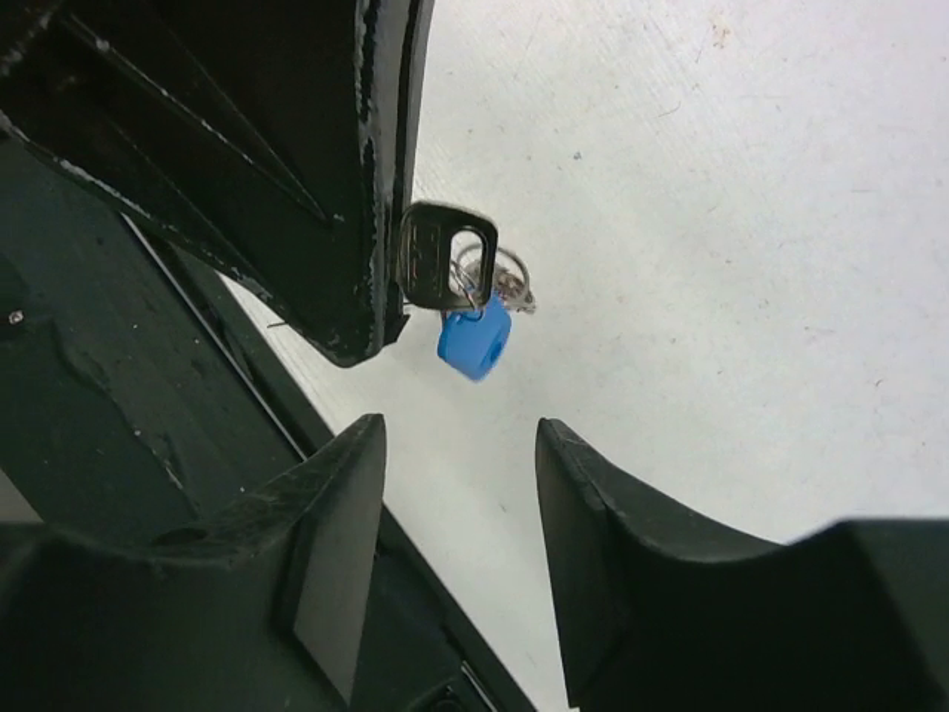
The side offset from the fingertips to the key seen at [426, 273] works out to 0.6 centimetres to the left.
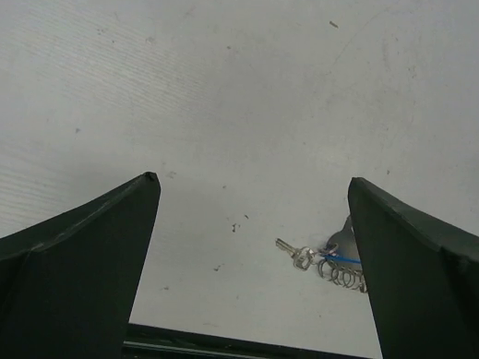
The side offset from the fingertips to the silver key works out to 4.8 centimetres to the right.
